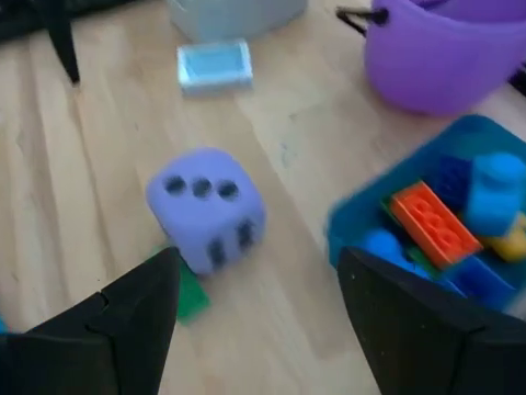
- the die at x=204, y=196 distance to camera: 28.0 cm
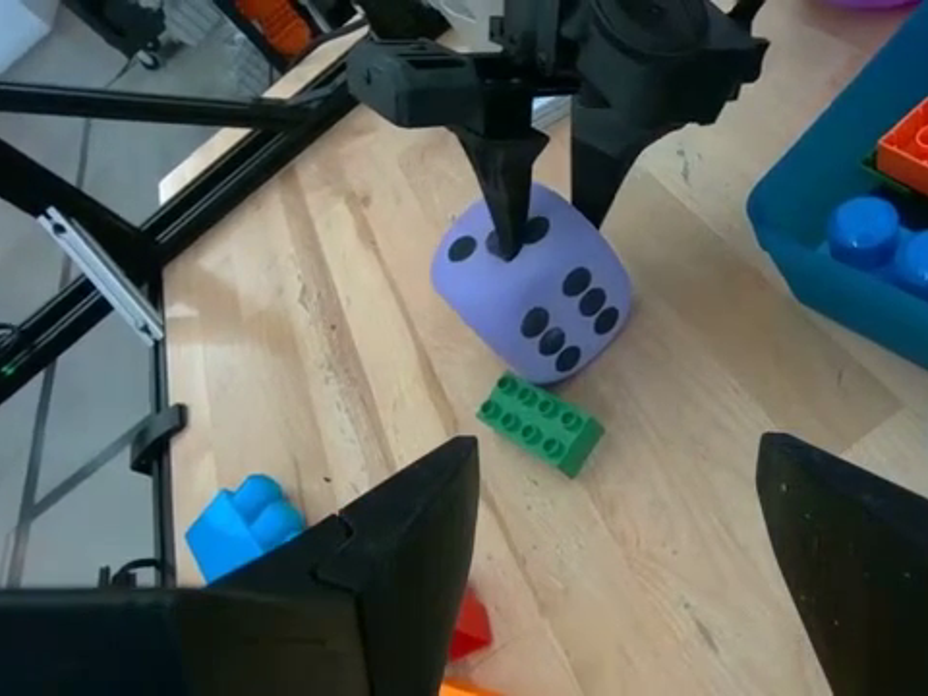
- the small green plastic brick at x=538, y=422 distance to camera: 32.6 cm
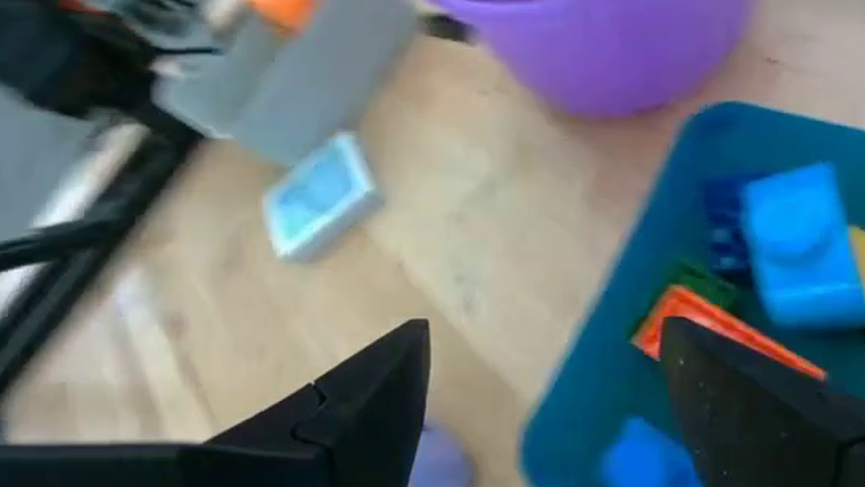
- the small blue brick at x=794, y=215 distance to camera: 17.8 cm
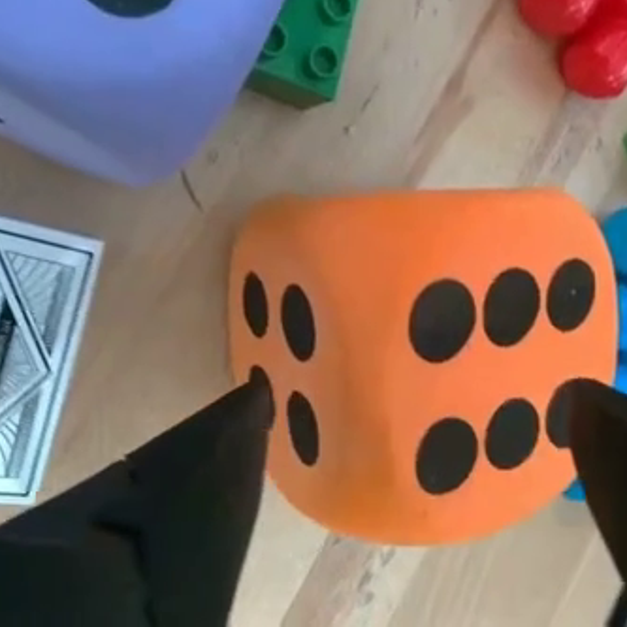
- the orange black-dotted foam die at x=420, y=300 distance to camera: 12.2 cm
